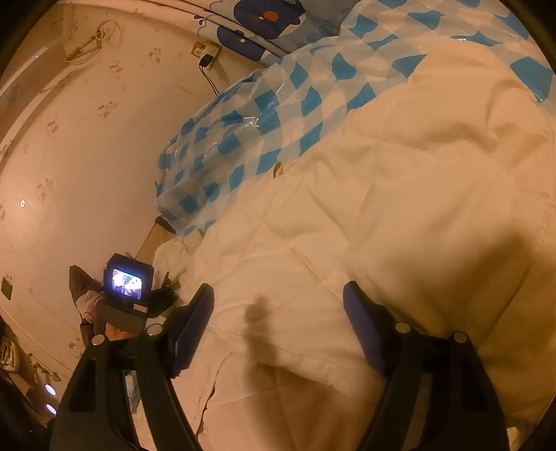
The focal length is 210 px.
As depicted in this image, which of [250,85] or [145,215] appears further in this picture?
[145,215]

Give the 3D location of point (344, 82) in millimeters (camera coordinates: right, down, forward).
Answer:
(106, -249, 282)

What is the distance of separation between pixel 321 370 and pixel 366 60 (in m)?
0.382

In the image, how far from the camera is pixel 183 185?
0.553 m

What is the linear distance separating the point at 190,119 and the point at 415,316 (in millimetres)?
764

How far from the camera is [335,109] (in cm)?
29.3

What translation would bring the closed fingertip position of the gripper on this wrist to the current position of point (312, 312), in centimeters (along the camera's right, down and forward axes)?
(2.0, 1.7, 0.6)

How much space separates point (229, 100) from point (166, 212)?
397mm

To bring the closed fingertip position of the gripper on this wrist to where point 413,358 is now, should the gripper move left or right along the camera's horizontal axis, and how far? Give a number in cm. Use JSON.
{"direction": "right", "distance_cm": 4.7}

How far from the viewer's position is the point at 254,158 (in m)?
0.450

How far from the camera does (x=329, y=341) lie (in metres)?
0.113

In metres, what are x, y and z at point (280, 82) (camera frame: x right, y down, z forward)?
(0.001, -0.366, 0.429)

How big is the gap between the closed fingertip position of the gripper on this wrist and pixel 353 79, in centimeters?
32.8

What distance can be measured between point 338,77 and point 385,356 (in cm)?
39.8

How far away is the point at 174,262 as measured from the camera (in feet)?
1.808

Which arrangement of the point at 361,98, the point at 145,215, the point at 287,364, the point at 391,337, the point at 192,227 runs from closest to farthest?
1. the point at 391,337
2. the point at 287,364
3. the point at 361,98
4. the point at 192,227
5. the point at 145,215

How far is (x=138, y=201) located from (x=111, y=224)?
0.163 metres

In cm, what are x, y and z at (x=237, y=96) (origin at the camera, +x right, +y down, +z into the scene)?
(-11.5, -36.6, 48.8)

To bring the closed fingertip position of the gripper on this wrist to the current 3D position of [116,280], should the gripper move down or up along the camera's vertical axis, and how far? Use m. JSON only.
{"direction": "down", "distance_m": 0.052}

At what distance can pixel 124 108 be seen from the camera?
74.4 centimetres

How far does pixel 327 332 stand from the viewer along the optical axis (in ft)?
0.389

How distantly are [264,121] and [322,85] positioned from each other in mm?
164

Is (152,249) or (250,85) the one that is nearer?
(250,85)

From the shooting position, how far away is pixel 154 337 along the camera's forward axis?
0.071 metres

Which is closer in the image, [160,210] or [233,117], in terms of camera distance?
[233,117]

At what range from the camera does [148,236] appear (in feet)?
2.419

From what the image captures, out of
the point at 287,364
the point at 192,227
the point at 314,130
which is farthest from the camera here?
the point at 192,227
